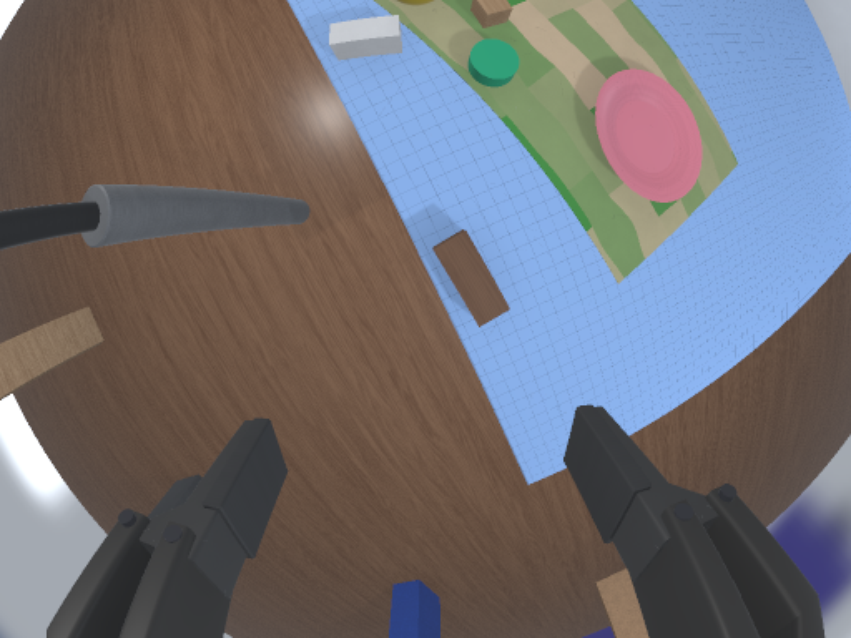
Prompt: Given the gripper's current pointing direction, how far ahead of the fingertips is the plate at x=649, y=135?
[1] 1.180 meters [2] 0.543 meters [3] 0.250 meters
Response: 3

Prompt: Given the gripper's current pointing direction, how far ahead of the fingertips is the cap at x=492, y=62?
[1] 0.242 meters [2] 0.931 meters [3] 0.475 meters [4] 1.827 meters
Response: 1

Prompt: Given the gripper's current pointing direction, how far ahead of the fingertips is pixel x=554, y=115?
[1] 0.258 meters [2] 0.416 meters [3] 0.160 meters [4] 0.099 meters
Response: 1

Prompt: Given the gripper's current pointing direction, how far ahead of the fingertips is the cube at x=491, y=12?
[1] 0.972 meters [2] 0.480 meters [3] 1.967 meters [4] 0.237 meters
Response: 4

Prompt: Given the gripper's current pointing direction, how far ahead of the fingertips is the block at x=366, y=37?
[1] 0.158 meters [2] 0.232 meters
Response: 2

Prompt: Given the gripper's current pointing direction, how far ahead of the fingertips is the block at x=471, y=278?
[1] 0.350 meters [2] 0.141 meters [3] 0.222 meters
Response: 3

